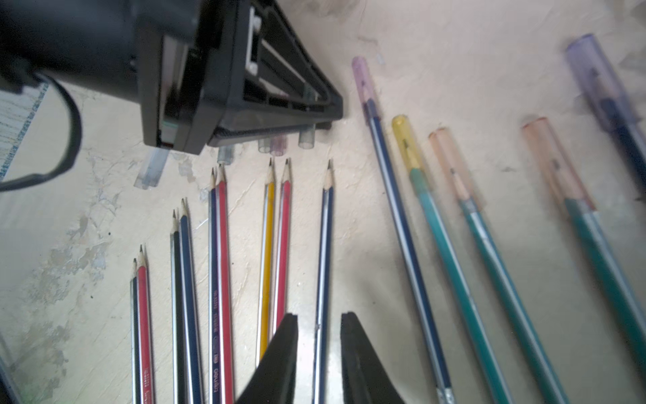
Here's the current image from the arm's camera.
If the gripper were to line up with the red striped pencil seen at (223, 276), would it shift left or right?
left

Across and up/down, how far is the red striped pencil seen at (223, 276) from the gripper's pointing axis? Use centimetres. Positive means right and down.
-6.9, 2.9

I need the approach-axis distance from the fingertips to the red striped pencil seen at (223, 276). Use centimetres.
5.8

